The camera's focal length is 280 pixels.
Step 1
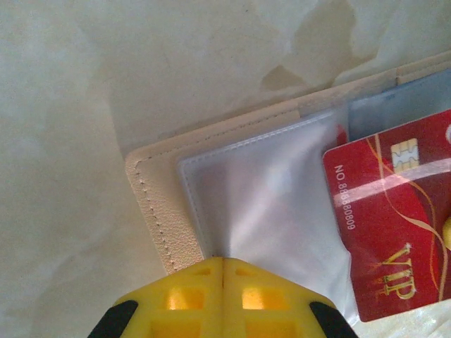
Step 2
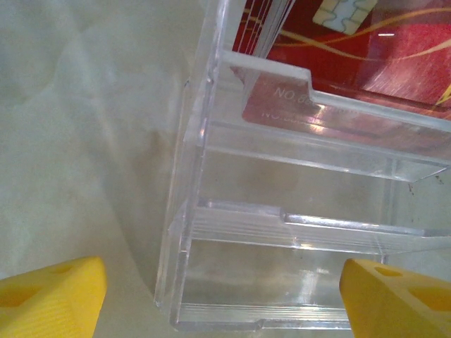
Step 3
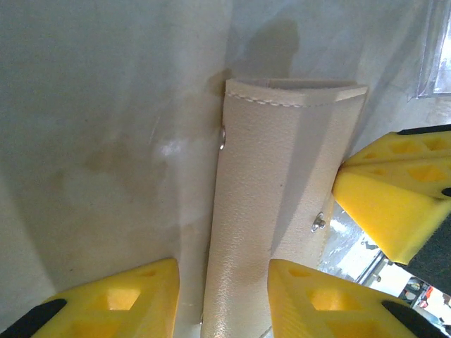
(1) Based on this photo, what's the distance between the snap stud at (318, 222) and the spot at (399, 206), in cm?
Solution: around 3.2 cm
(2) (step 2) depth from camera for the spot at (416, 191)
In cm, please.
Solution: around 13.9 cm
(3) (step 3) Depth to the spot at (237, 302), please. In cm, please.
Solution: around 10.1 cm
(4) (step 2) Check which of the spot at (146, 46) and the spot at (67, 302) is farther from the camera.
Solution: the spot at (146, 46)
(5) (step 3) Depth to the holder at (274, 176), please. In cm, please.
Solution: around 7.9 cm
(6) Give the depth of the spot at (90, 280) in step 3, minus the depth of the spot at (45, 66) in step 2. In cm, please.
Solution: -3.2 cm
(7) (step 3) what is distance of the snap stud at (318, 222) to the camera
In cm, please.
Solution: around 12.0 cm
